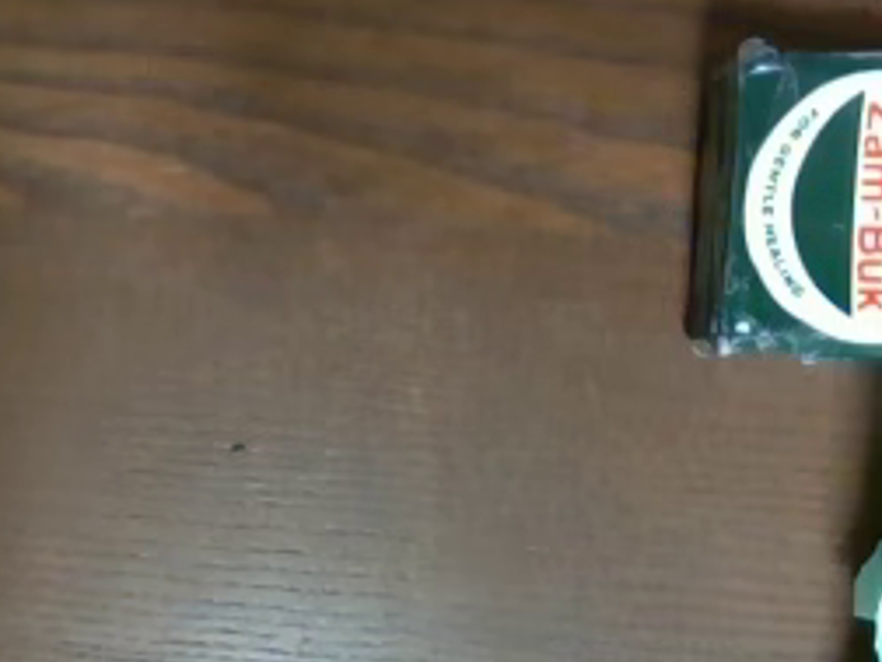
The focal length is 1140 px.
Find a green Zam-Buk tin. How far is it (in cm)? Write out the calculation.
Pixel: (866, 148)
Opposite edges: (856, 358), (873, 54)
Apparent size = √((873 - 856)² + (358 - 54)²) = 304 px
True size ≈ 6.1 cm
Depth = focal length · true size / apparent size = 1140 · 6.1 / 304 = 22.9 cm
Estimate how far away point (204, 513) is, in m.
0.273
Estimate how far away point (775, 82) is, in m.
0.231
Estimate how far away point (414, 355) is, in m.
0.266
